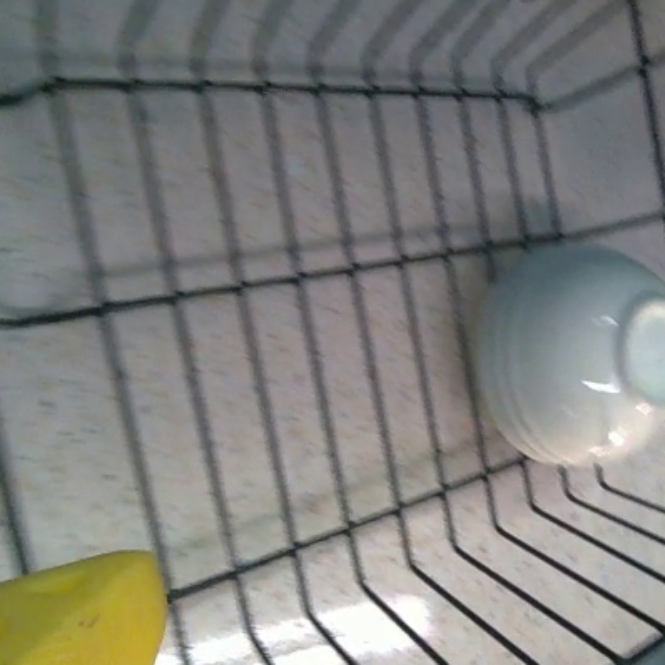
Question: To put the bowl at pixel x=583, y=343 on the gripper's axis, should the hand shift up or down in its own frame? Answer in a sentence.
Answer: Move down.

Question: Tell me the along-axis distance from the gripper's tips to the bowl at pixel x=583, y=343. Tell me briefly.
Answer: Approximately 187mm.

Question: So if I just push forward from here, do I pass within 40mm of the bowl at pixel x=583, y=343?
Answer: No.

